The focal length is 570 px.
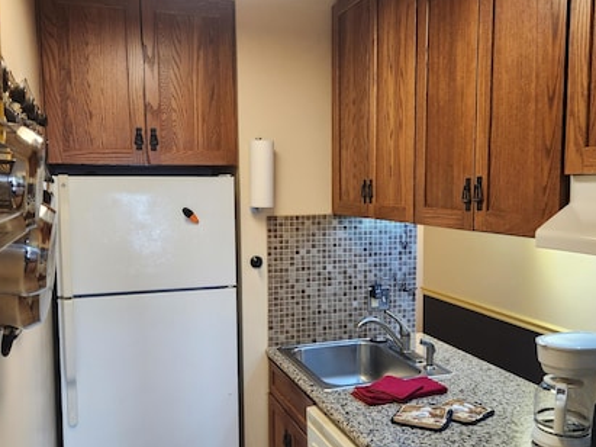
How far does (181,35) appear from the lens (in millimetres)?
2552

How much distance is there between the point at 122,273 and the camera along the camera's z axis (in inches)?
95.7

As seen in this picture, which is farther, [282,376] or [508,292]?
[508,292]

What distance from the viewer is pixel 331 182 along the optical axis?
2805 millimetres

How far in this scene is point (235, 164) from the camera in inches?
106

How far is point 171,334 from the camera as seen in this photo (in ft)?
8.22

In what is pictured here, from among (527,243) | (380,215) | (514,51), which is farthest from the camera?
(527,243)

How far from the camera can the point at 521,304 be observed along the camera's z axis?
126 inches

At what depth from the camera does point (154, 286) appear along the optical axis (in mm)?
2471

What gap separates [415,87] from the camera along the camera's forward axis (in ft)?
6.83

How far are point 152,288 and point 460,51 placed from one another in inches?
61.0

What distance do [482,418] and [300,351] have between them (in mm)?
1032

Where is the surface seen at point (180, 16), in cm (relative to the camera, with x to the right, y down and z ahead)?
(-52, -91, 255)

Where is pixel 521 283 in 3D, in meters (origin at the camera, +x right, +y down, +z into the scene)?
(1.27, 0.34, 3.23)

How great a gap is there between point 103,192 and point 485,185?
153 centimetres

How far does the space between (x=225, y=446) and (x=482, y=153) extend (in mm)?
1770

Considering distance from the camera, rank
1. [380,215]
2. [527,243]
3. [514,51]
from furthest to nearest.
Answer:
[527,243] → [380,215] → [514,51]

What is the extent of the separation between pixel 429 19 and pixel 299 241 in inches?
46.8

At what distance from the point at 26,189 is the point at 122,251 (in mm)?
1500

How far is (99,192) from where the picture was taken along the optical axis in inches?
93.6

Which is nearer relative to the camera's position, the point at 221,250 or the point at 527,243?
the point at 221,250

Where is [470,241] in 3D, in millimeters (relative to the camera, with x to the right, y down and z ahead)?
(1101, 116, 3636)
